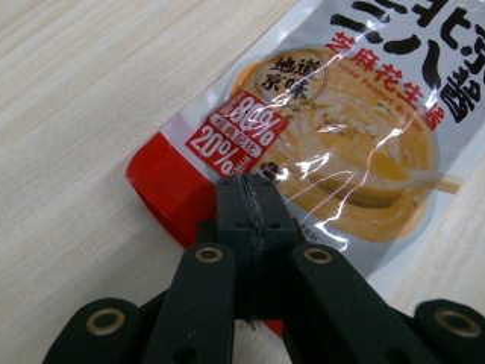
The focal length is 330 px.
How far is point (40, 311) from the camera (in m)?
0.11
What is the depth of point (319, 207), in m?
0.10
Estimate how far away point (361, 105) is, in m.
0.11
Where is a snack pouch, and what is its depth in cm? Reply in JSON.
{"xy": [355, 109], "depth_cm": 10.8}
